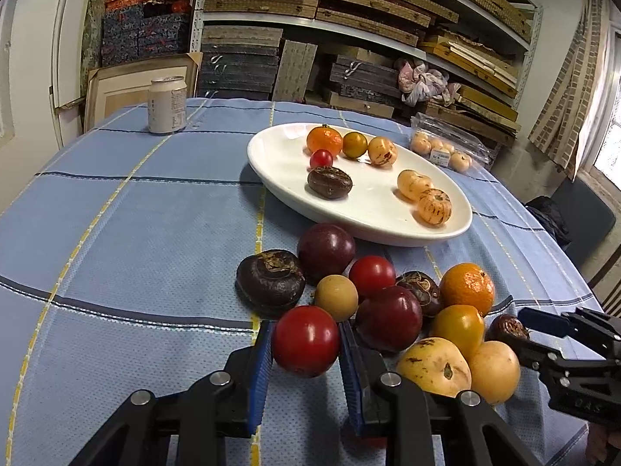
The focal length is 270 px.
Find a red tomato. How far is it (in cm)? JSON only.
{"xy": [305, 340], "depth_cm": 10.3}
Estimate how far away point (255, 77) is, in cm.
108.6
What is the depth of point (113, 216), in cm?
19.5
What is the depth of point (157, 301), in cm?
15.1
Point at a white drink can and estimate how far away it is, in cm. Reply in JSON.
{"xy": [168, 105], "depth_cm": 31.1}
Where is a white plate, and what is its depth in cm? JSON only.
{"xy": [287, 155], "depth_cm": 30.7}
